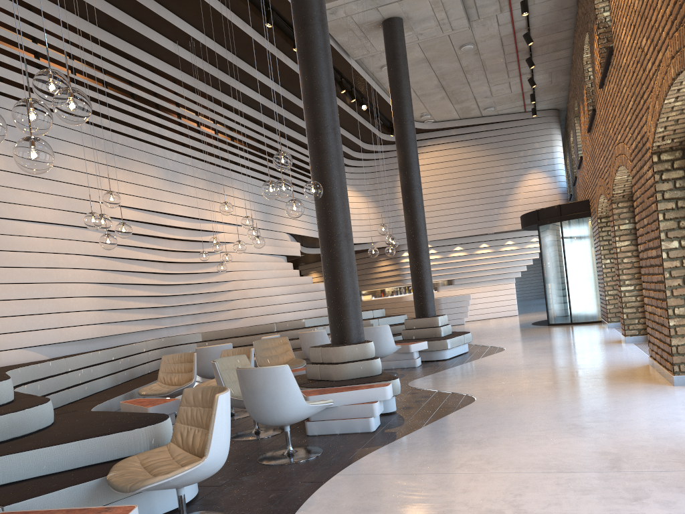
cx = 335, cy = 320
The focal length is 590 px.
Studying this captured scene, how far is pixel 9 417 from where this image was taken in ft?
12.1

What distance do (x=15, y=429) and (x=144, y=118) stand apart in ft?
21.8

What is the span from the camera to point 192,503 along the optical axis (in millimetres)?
3809

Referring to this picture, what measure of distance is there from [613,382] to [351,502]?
3910 mm

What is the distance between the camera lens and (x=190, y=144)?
10164 millimetres

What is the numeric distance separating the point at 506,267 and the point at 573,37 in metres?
8.32

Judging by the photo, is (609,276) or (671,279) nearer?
(671,279)

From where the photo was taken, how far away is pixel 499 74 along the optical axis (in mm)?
14220

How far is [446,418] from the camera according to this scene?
17.6 ft

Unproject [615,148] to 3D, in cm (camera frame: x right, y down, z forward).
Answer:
(378, -232, 795)

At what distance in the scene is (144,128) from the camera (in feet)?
29.6

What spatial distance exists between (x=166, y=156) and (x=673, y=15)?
7357mm

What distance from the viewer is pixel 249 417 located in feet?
21.8

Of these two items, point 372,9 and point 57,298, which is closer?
point 57,298

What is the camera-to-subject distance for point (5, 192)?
653 cm

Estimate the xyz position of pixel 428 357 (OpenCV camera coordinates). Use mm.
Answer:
(1553, 617, 9868)

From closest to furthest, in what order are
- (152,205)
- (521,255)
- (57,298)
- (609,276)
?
(57,298), (152,205), (609,276), (521,255)

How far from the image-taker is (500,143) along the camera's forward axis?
17865 millimetres

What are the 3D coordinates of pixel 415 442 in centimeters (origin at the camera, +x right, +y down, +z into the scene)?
(63, 96, 465)

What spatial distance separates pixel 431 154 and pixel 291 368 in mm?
12074

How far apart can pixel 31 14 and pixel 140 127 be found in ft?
6.69

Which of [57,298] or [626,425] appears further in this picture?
[57,298]

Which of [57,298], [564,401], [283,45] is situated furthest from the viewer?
[283,45]
